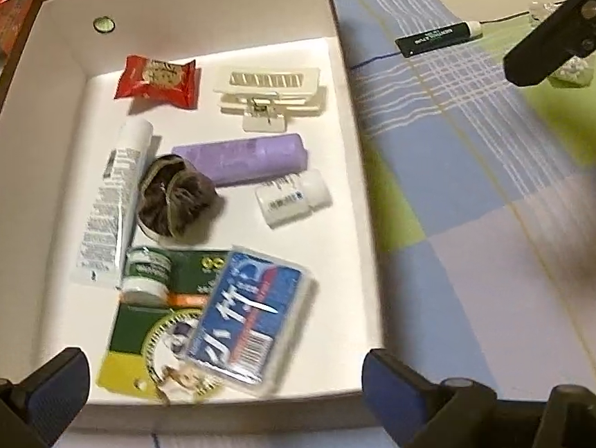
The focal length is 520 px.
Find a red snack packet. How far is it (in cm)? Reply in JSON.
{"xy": [158, 80], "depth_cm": 43.2}
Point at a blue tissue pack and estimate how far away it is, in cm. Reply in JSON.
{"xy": [251, 319], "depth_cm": 30.9}
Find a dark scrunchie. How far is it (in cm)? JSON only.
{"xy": [175, 201], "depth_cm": 34.6}
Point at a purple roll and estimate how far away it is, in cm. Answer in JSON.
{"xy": [241, 156], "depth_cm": 37.9}
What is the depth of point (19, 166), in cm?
36.6
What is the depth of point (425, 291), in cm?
32.6
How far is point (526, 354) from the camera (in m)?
0.287
